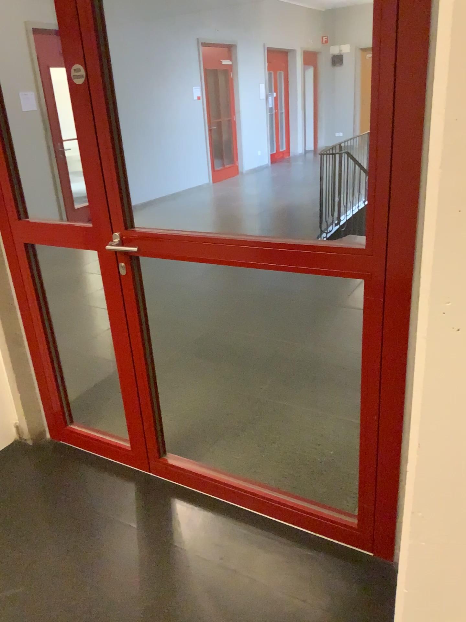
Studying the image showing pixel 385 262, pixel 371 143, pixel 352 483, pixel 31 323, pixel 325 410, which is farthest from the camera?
pixel 325 410

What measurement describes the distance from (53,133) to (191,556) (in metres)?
1.99

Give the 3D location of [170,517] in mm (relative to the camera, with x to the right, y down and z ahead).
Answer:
(-241, 829, 2010)

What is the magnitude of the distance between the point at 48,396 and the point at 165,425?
1.93ft

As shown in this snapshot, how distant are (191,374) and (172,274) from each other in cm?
188

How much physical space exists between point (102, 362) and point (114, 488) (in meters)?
1.03

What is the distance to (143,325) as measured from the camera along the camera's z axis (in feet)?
6.64

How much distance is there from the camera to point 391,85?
4.06 feet

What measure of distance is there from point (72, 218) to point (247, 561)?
1786 millimetres

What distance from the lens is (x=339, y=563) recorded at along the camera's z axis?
1.75m

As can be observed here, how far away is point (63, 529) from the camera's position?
78.2 inches

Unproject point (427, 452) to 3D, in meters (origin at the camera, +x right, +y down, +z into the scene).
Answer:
(0.32, 0.24, 0.85)

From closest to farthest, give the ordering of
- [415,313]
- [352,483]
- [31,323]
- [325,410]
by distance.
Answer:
[415,313] < [352,483] < [31,323] < [325,410]

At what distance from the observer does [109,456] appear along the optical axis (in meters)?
2.34

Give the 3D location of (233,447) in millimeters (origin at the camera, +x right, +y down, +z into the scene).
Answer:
(5, 670, 2426)

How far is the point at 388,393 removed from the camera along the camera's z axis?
155 cm

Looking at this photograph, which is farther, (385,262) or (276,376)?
(276,376)

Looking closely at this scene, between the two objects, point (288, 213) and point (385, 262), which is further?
point (288, 213)

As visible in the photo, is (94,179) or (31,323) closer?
(94,179)

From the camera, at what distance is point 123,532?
1.96m

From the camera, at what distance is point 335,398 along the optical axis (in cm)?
273

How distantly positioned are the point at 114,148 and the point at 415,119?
1.03m

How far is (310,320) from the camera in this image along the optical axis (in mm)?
3676
